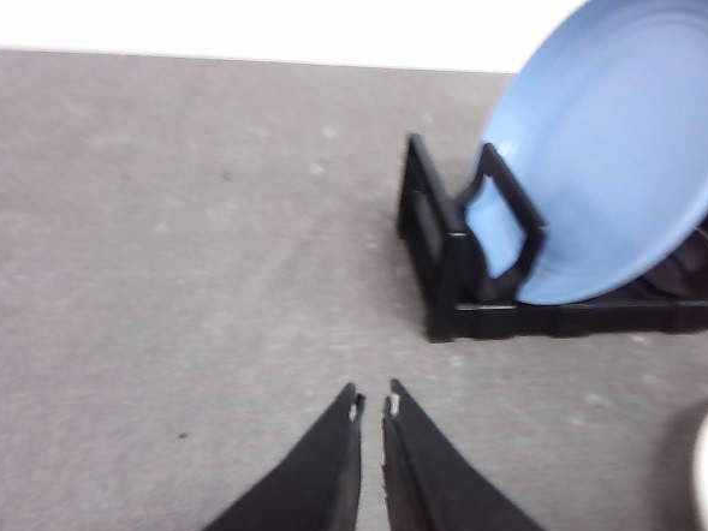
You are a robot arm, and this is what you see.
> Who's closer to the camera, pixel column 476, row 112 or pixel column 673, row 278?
pixel column 673, row 278
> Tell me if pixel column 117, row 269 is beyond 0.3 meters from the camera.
yes
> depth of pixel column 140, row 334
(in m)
roughly 0.332 meters
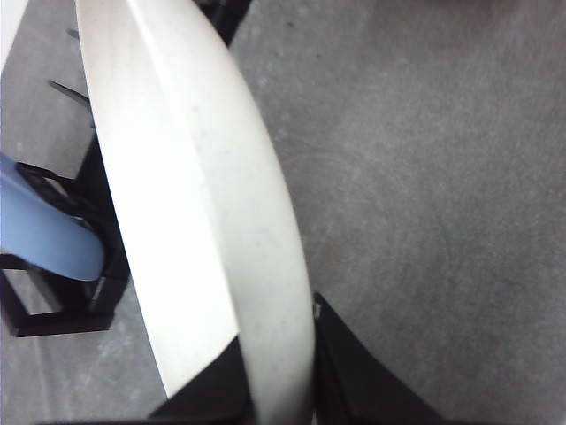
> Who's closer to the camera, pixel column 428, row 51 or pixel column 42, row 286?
pixel column 428, row 51
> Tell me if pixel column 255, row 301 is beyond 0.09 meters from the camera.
no
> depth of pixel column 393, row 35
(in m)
roughly 0.263 meters
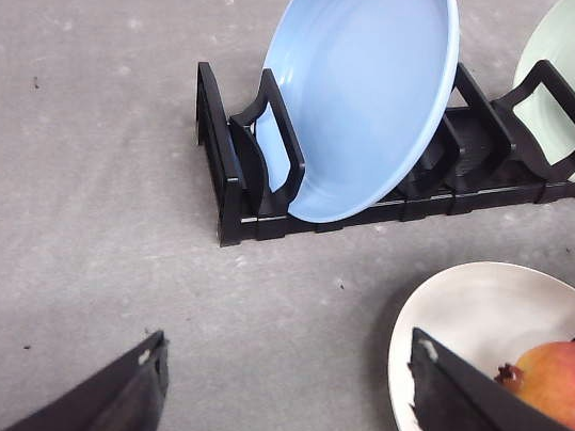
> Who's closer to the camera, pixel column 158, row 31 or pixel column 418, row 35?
pixel column 418, row 35
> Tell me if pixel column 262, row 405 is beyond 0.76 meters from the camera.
no
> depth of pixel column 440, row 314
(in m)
roughly 0.367 meters
